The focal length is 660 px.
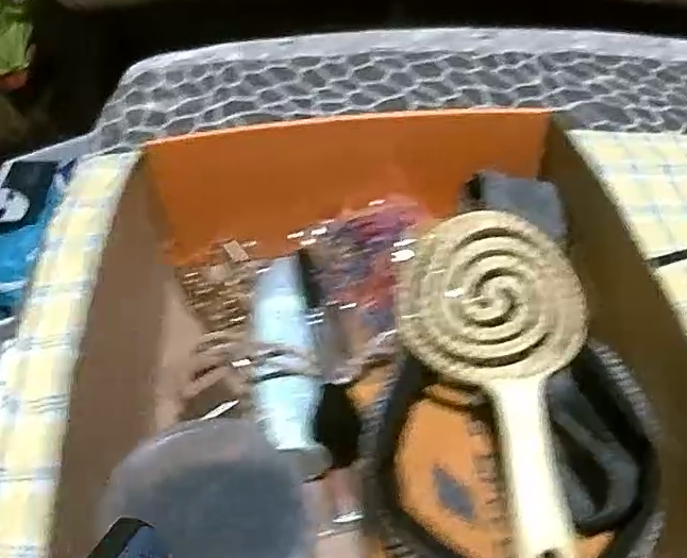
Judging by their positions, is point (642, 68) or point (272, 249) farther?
point (642, 68)

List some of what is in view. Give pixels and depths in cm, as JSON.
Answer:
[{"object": "orange box", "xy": [338, 153], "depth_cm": 36.3}]

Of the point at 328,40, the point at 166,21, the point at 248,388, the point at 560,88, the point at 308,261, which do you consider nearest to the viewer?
the point at 248,388

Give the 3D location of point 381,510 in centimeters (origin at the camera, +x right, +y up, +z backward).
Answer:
(1.3, -8.8, -24.1)

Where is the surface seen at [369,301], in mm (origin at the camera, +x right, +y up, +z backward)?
(13, -11, -334)

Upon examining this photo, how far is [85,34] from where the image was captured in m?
1.086

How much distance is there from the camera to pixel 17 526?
28.6 cm

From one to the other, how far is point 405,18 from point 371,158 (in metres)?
0.816

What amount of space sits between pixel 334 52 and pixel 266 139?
292mm

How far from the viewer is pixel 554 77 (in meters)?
0.570

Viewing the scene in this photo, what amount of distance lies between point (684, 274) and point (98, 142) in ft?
1.521

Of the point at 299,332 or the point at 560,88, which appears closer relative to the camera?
the point at 299,332

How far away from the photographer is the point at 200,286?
0.372 metres

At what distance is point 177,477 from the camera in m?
0.242

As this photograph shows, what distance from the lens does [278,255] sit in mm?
406

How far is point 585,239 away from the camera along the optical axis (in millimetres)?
325

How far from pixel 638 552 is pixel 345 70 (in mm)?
482

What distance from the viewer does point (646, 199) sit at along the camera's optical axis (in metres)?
0.444
